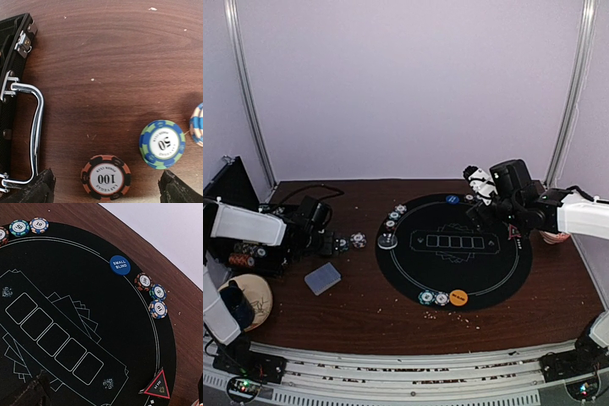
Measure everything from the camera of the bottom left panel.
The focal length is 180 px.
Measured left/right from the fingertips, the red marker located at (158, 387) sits 6.0 cm to the right.
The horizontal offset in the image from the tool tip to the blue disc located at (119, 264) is 1.2 cm to the left.
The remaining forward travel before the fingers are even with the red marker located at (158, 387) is 12.7 cm.
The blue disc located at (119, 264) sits 37.6 cm from the camera.
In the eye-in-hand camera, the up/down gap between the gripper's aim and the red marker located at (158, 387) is 19.1 cm down.
